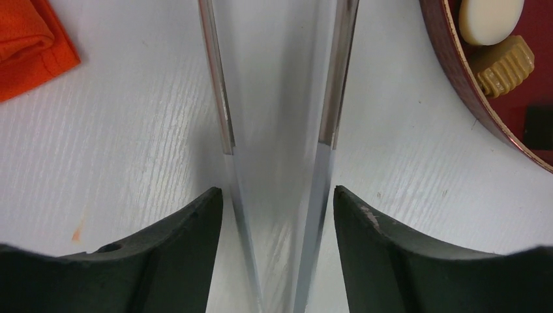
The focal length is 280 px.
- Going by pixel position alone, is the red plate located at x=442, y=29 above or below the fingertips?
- above
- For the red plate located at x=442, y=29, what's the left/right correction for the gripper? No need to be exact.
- 8 cm right
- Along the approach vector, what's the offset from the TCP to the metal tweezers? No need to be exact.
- roughly 5 cm
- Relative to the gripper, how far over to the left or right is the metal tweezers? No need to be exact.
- 3 cm right
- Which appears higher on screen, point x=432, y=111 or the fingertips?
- point x=432, y=111
